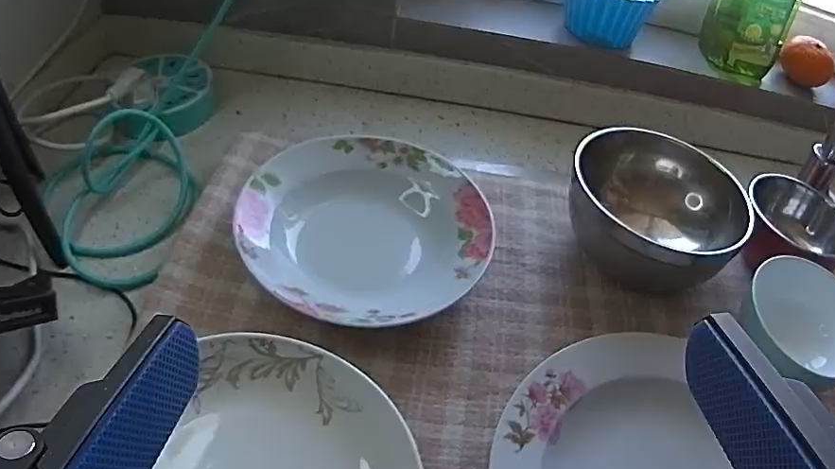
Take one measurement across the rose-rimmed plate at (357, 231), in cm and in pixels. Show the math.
Actual span: about 17.8 cm
Edges: (234, 215), (493, 248)
Span in pixels = sqrt((493 - 234)^2 + (248 - 215)^2) = 261 px
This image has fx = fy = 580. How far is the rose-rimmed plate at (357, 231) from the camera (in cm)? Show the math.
Depth = focal length * actual span / span in pixels = 580 * 17.8 / 261 = 39.6 cm
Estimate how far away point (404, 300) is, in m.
0.369
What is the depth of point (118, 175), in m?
0.458
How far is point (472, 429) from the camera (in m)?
0.313
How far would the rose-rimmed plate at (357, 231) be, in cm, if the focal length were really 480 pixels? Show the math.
Depth = focal length * actual span / span in pixels = 480 * 17.8 / 261 = 32.7 cm
